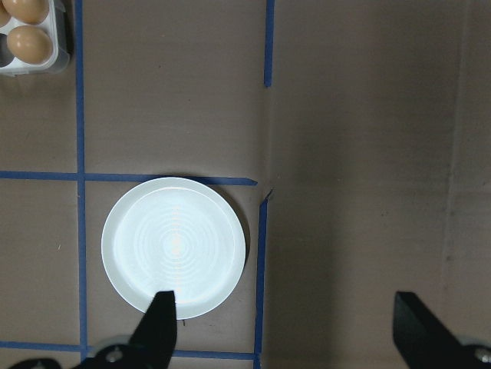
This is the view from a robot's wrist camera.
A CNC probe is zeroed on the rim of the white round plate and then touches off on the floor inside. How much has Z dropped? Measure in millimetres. 11 mm.
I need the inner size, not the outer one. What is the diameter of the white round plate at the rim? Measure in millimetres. 170 mm.
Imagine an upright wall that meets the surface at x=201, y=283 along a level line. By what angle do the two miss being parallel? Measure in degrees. 88°.
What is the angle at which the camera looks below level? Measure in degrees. 84°.
